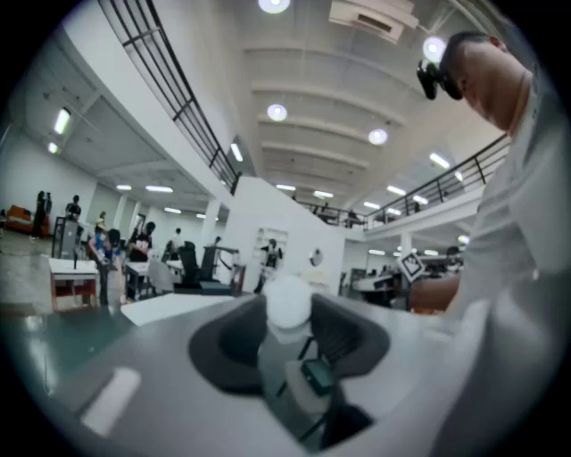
[request] In this picture, how far from the camera is the spot at [350, 163]?
[reply] around 19.2 feet
[request] In this picture, how far from the camera is the spot at [262, 145]?
[reply] around 19.1 feet
[request] In this picture, how far from the camera is the spot at [339, 169]?
[reply] around 21.3 feet
[request] In this picture, how far from the camera is the spot at [265, 239]?
[reply] around 13.1 feet
[request] In this picture, how far from the camera is the spot at [303, 186]?
[reply] around 29.3 feet
[request] In this picture, how far from the camera is the spot at [318, 253]?
[reply] around 13.4 feet
